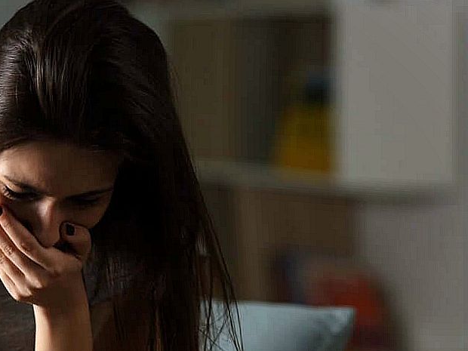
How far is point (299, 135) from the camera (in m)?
5.355
